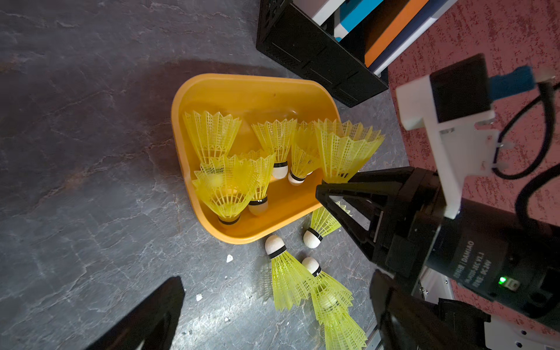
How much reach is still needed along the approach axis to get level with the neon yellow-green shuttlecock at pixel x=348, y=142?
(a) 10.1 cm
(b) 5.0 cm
a
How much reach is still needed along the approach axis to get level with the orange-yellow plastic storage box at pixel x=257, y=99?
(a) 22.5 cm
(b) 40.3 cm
a
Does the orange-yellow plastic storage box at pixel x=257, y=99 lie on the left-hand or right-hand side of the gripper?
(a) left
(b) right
a
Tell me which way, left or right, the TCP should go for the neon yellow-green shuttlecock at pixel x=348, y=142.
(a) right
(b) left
a
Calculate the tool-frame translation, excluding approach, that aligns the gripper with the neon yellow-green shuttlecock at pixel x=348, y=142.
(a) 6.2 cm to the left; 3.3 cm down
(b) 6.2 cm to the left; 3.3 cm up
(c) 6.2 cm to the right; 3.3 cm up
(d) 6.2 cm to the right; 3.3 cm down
c
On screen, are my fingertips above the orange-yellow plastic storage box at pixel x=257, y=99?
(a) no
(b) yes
a
